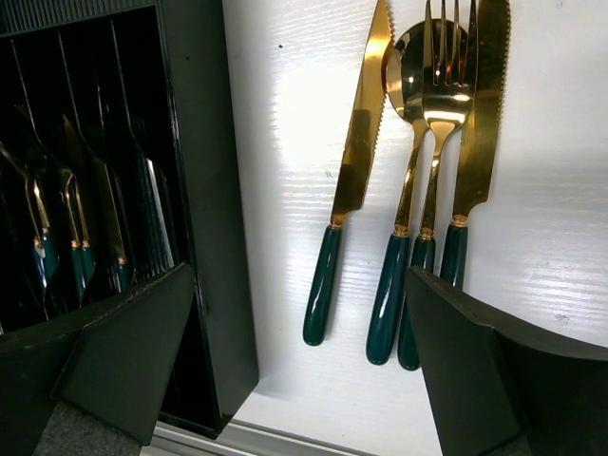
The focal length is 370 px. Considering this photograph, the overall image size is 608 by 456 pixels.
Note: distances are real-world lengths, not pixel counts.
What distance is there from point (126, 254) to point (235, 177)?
12.0 cm

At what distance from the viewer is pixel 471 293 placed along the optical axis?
0.199 metres

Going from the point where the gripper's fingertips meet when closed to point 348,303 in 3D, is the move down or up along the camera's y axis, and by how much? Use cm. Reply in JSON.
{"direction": "down", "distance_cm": 2.9}

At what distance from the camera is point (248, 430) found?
29.7 cm

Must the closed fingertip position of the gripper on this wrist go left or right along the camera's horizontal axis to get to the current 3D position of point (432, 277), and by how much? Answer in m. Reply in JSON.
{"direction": "right", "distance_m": 0.047}

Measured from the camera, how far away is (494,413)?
77 mm

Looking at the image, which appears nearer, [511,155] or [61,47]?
[511,155]

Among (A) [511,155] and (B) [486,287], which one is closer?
(A) [511,155]

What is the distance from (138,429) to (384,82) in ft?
0.574

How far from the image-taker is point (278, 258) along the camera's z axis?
0.240 m

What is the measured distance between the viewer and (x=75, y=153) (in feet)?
0.867

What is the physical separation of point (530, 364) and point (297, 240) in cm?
17.4

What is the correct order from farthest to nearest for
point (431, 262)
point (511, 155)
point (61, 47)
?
point (61, 47), point (431, 262), point (511, 155)

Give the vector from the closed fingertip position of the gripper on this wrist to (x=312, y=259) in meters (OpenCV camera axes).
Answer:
(0.006, 0.002, 0.082)

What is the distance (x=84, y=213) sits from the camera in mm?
282

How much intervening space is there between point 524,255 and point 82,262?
0.312 m

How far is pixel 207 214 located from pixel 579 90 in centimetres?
18.6

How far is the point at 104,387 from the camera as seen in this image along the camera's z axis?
0.087m

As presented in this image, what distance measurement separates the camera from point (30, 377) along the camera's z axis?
0.065m

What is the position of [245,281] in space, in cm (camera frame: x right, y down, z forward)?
(-4.4, 3.7, 24.7)

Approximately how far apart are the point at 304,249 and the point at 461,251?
91mm

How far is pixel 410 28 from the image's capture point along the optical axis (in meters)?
0.164

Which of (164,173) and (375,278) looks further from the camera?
(164,173)

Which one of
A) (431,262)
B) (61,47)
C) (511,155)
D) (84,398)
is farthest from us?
(61,47)

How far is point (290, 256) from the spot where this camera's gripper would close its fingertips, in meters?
0.088

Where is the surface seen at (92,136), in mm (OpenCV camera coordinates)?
(-140, -57, 235)

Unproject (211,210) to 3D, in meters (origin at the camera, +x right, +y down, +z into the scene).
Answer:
(-0.056, -0.008, 0.208)
